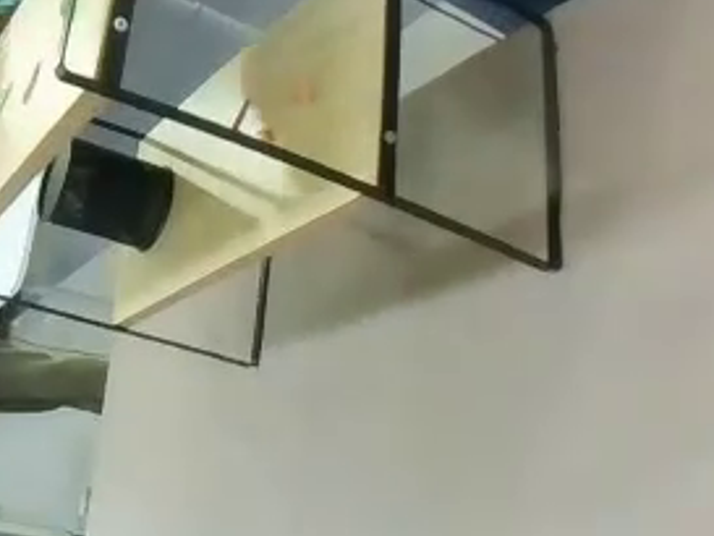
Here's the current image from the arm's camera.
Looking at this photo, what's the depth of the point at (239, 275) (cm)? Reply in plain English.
Looking through the camera, the point at (239, 275) is about 101.9 centimeters away.
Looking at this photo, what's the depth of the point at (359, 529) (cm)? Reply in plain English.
Looking through the camera, the point at (359, 529) is about 73.4 centimeters away.
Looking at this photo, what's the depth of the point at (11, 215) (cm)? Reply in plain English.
Looking through the camera, the point at (11, 215) is about 202.3 centimeters away.
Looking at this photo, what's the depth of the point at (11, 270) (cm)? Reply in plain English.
Looking through the camera, the point at (11, 270) is about 199.3 centimeters away.
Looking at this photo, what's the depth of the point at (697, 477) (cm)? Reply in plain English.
Looking through the camera, the point at (697, 477) is about 50.1 centimeters away.
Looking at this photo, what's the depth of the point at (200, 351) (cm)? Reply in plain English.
Looking through the camera, the point at (200, 351) is about 102.4 centimeters away.
